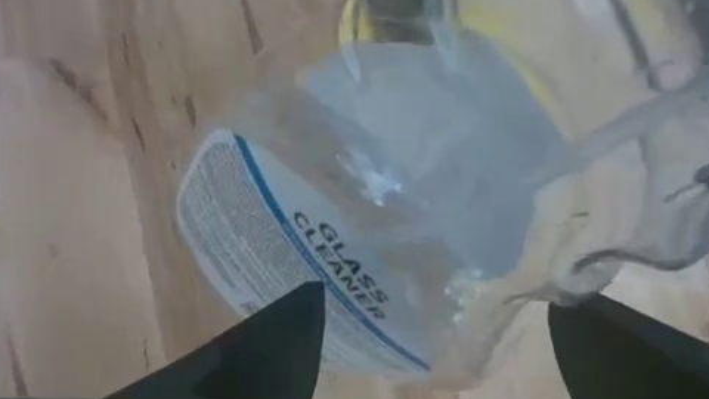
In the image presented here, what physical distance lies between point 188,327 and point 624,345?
0.16 metres

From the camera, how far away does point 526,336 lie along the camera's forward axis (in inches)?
10.07

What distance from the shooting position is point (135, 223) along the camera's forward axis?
0.20 metres

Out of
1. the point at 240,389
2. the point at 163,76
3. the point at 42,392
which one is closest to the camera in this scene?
the point at 240,389

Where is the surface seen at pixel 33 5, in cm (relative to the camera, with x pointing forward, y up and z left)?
(20.5, 7.8, 12.9)

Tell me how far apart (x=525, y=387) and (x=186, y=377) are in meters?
0.23

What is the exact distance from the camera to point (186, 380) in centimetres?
6.3

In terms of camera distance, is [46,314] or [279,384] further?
[46,314]

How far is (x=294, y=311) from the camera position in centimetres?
8.7

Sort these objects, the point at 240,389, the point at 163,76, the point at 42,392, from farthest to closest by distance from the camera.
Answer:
1. the point at 163,76
2. the point at 42,392
3. the point at 240,389

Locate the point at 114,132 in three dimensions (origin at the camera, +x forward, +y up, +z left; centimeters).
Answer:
(20.4, 2.7, 9.7)

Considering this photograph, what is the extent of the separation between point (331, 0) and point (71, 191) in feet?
0.53

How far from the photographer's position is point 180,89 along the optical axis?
0.22 meters

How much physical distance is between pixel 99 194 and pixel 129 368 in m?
0.07

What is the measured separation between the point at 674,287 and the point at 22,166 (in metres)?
0.38

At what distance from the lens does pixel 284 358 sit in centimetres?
7.7

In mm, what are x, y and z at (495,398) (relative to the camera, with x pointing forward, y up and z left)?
(237, -101, -72)

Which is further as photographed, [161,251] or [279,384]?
[161,251]

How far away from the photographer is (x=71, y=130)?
19.8cm

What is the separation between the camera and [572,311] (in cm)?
9.2

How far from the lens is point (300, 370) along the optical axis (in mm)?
87

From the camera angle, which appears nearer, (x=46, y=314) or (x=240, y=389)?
(x=240, y=389)

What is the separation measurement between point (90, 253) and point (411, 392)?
14.7cm
